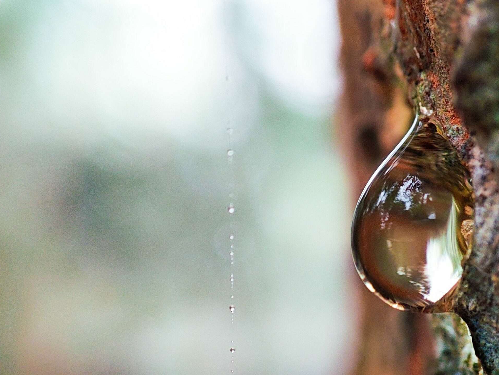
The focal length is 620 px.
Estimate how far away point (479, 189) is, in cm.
3.8
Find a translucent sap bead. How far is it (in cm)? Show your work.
Pixel: (414, 221)
Endpoints: (399, 308), (430, 124)
Size in the image = √((430 - 399)² + (308 - 124)²) = 187 px
True size ≈ 1.2 cm
Depth = focal length · true size / size in the image = 620 · 1.2 / 187 = 4.0 cm
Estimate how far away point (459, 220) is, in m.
0.040
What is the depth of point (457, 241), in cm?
4.0
